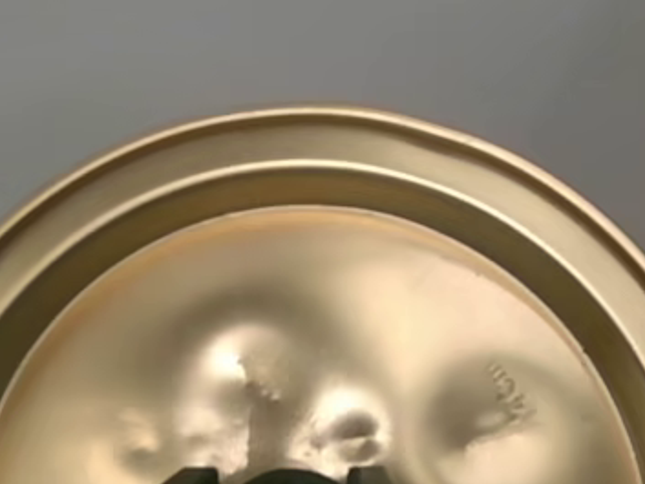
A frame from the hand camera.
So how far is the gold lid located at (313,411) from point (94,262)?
about 5.4 centimetres
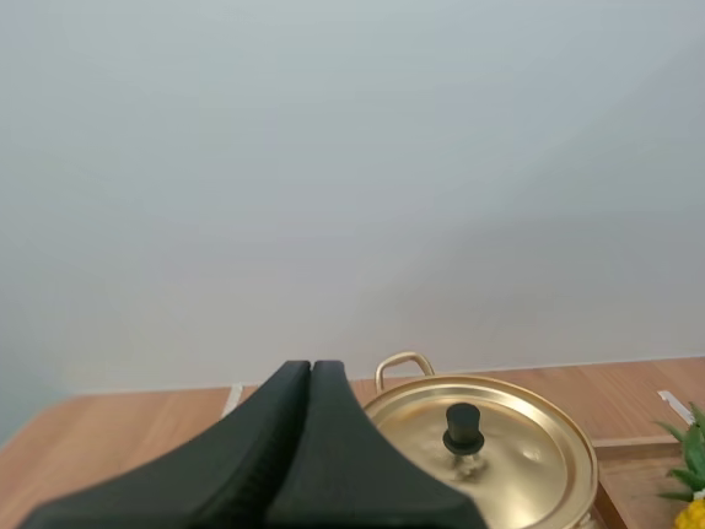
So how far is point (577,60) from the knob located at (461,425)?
about 33.4 centimetres
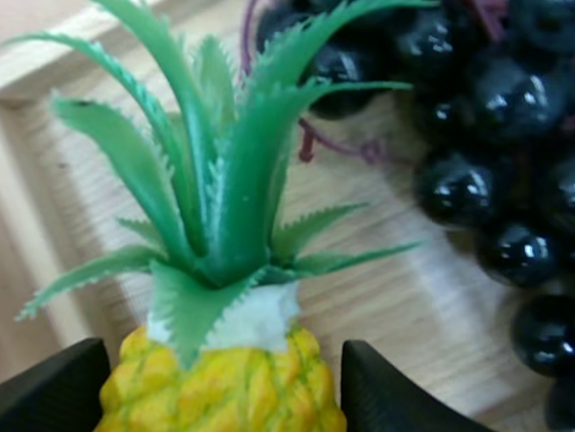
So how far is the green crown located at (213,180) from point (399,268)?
about 6.9 centimetres
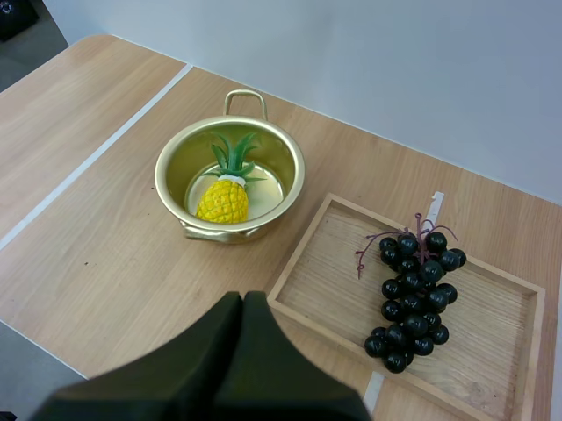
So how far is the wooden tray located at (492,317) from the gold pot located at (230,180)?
about 32.5 centimetres
